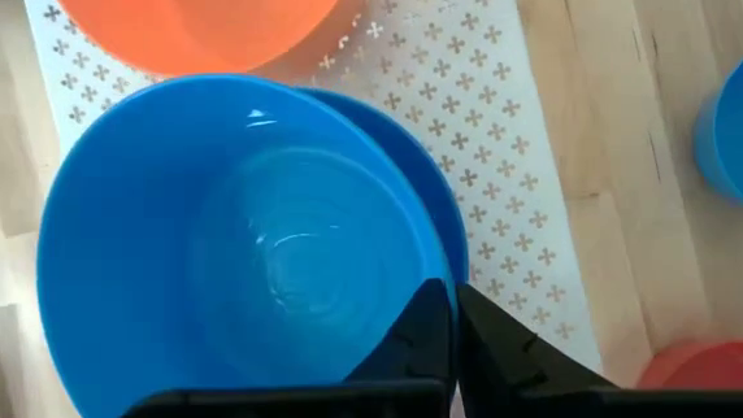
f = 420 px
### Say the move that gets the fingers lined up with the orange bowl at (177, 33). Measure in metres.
left 0.106; up 0.072

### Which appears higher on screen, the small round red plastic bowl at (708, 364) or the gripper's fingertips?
the gripper's fingertips

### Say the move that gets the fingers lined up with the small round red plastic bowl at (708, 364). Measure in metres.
right 0.195; down 0.136

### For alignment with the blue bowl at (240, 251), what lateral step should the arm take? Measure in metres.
left 0.070

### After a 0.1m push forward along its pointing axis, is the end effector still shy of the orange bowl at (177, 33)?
no

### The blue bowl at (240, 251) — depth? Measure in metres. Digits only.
0.143

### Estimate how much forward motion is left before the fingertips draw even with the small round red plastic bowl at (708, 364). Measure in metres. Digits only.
0.147

